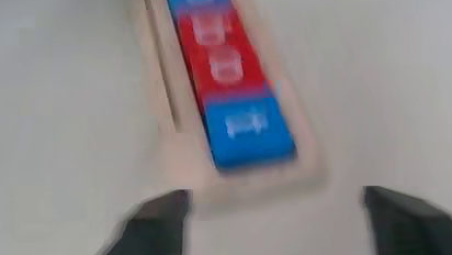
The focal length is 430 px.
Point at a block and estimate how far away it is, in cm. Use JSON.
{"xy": [247, 129], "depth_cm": 18.9}
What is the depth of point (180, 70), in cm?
21.2
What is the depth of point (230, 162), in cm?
18.2
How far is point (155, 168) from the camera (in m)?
0.189
